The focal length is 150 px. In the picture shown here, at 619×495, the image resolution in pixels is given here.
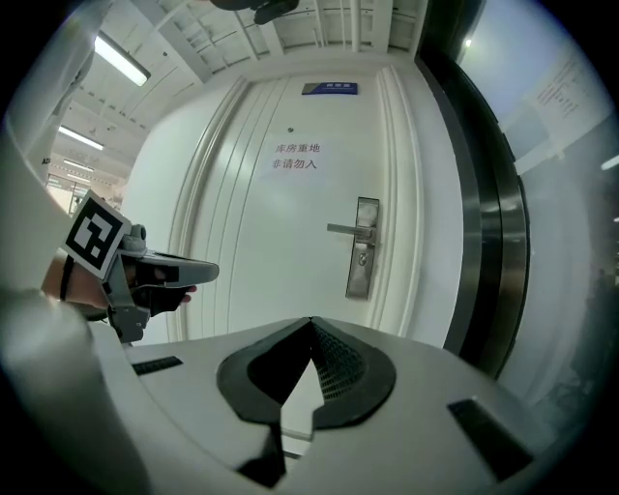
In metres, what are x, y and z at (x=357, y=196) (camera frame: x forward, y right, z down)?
(0.467, 0.157, -0.167)

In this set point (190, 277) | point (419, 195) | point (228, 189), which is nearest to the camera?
point (190, 277)

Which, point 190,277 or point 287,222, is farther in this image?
point 287,222

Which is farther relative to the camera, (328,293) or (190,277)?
(328,293)

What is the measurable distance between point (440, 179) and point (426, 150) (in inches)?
4.84

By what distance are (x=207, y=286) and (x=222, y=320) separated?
6.28 inches

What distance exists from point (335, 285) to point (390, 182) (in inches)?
15.14

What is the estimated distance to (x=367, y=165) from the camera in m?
0.467

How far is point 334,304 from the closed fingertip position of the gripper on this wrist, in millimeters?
380

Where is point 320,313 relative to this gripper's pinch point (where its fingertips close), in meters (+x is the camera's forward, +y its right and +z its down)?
(0.350, 0.039, 0.170)

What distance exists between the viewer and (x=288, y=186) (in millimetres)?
511

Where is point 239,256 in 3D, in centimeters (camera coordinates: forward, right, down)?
(52.4, -27.3, 4.0)

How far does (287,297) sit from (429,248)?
48.4cm

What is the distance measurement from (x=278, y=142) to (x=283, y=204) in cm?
29.4

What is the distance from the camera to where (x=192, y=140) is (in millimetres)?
586

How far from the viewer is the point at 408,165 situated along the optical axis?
15.54 inches

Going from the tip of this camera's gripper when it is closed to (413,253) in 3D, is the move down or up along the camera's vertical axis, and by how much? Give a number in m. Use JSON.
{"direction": "up", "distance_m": 0.031}

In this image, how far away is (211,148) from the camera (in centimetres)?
57.2

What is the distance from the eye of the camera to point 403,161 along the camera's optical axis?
40.2 cm

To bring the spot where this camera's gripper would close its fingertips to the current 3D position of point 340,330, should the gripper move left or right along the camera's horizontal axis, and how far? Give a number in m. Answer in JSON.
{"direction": "right", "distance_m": 0.027}

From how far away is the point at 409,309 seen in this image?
0.360 m

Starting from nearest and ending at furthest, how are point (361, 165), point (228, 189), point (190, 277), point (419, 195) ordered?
1. point (190, 277)
2. point (419, 195)
3. point (361, 165)
4. point (228, 189)

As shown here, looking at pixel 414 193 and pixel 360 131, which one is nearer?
pixel 414 193

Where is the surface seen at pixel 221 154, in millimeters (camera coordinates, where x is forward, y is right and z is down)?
(585, -445, -456)

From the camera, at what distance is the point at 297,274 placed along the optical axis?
482mm

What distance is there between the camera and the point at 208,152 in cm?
57.1

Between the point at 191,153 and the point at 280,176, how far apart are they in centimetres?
58.0
